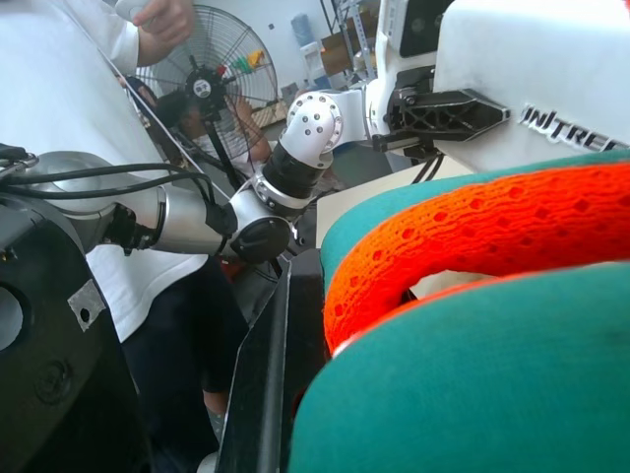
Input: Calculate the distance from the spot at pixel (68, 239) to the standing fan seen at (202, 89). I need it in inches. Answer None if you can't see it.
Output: 34.2 inches.
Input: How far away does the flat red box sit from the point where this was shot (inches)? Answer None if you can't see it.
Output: None
